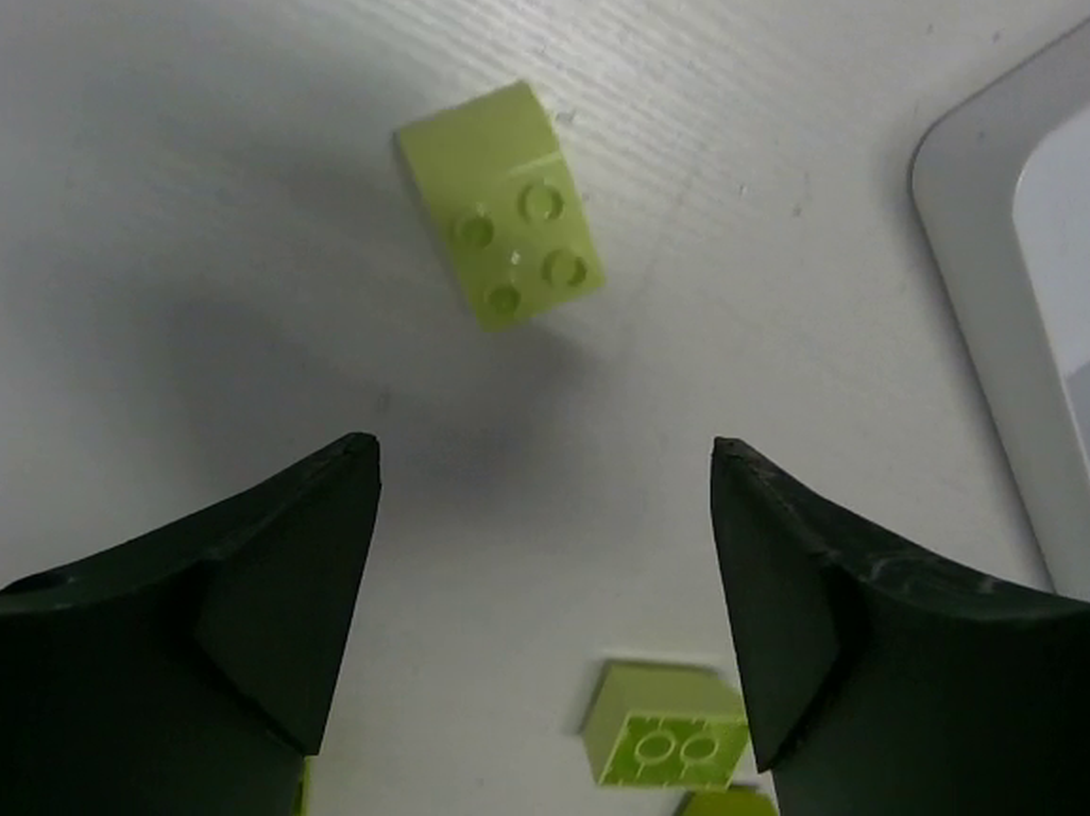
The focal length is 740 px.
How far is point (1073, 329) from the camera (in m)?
0.23
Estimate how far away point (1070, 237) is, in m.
0.22
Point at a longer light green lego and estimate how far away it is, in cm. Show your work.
Pixel: (488, 165)
Edge pixels: (463, 104), (543, 308)
Apparent span = sqrt((543 - 463)**2 + (308 - 104)**2) = 219 px
True span ~ 4.9 cm
Distance = focal length * true span / apparent span = 740 * 4.9 / 219 = 16.6 cm
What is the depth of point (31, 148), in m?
0.15
